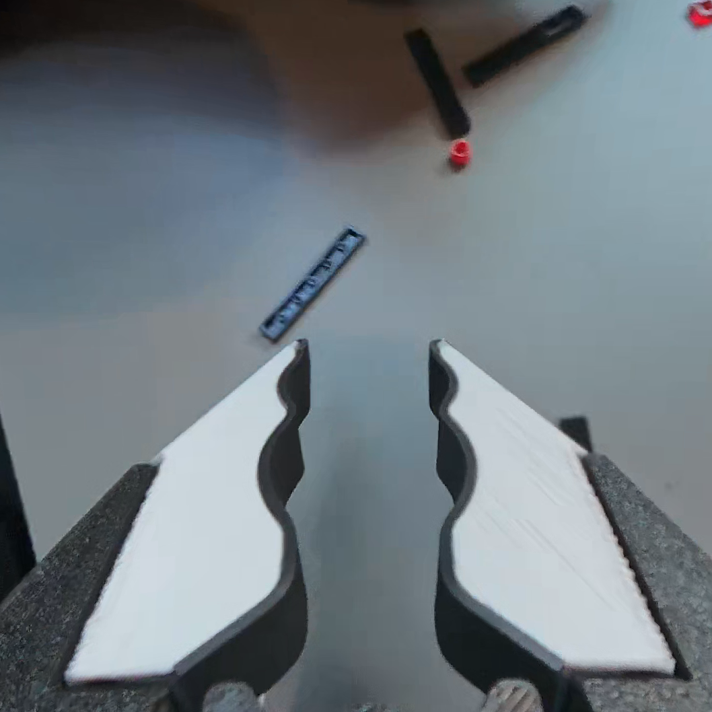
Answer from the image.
Would you say the spot at column 410, row 317 lies more than 9.4 centimeters from where the camera is? (Y/N) Answer: Y.
So how far is the spot at column 357, row 501 from the spot at column 410, row 317? I need it in cm. Answer: About 6.2 centimeters.
Can you tell how far the spot at column 694, row 180 is from the camera? I need it in cm. Answer: About 18.2 centimeters.
Work out which of the spot at column 121, row 134 and the spot at column 398, row 308 is closer to the camera. Answer: The spot at column 398, row 308.
Please report the distance between the lens and the spot at column 143, row 46. I need it in cm. Answer: About 23.7 centimeters.
Looking at this photo, what's the depth of the spot at column 357, row 501? I need it in cm. Answer: About 16.2 centimeters.
